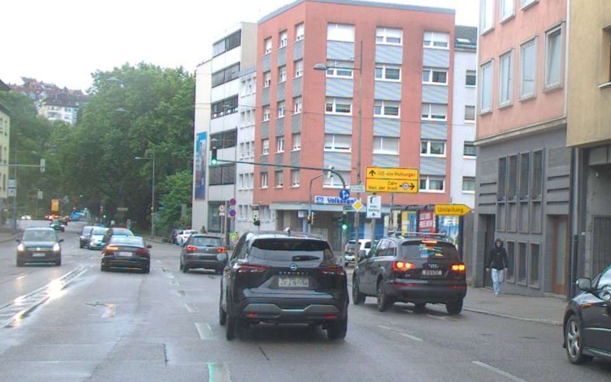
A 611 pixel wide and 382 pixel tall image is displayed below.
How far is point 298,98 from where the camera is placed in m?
80.7

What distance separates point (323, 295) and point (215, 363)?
2469 mm

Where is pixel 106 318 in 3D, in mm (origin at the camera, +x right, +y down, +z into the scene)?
(-3635, 2242, 19095)

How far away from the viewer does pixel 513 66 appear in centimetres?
3309

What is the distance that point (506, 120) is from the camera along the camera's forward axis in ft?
111

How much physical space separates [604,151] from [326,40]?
55.1 metres

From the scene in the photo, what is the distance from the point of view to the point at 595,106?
25.3 metres

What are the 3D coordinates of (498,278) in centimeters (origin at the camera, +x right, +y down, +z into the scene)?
(617, 269, 3200)

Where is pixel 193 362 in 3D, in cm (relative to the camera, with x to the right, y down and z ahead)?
(-136, 199, 1248)

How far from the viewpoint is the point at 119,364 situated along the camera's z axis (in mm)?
12462

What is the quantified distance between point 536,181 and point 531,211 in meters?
0.92

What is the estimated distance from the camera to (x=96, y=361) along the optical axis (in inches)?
492

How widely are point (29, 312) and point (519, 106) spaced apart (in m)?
18.1

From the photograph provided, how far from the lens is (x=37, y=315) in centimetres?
1938

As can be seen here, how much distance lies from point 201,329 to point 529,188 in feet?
56.1

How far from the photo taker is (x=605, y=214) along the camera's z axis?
2715 centimetres

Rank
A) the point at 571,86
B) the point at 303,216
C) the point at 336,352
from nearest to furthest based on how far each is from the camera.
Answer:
the point at 336,352 < the point at 571,86 < the point at 303,216

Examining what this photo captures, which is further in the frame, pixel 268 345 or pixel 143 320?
pixel 143 320

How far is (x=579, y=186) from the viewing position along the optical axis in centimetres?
2714

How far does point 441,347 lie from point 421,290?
293 inches

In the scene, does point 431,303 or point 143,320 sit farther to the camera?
point 431,303

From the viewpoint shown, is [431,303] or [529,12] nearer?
[431,303]

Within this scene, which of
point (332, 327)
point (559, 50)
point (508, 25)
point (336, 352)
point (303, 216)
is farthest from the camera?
point (303, 216)
